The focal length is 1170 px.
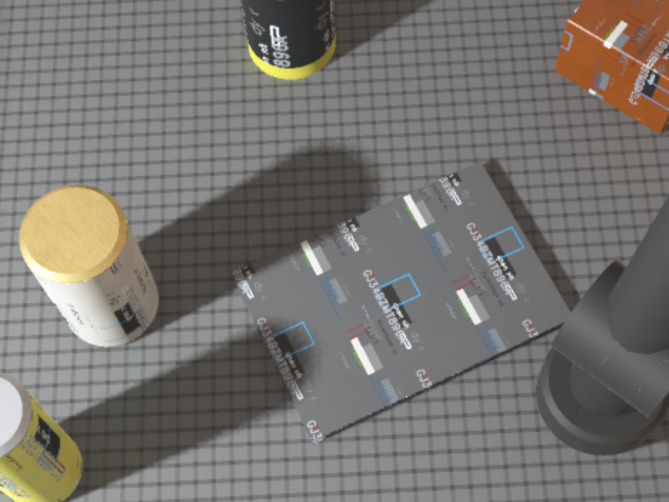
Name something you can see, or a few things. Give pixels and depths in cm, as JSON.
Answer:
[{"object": "can", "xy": [90, 265], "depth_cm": 70.4}, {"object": "book", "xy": [399, 301], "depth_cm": 81.0}]

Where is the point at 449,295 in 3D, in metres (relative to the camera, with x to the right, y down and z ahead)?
(0.079, 0.031, 0.810)

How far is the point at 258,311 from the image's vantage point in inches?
31.88

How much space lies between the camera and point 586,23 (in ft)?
2.728

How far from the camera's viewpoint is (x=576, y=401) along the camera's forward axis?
75.0 centimetres

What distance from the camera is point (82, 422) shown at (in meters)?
0.790

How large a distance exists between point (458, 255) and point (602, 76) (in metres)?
0.172

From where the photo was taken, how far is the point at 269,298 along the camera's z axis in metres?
0.813

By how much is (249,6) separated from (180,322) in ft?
0.743

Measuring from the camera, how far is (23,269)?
0.838 metres

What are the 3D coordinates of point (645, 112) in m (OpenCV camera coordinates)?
(0.226, -0.101, 0.857)

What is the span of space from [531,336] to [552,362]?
0.039 metres

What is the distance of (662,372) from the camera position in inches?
25.44

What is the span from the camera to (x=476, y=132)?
0.873 m

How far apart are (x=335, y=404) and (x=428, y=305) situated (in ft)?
0.311
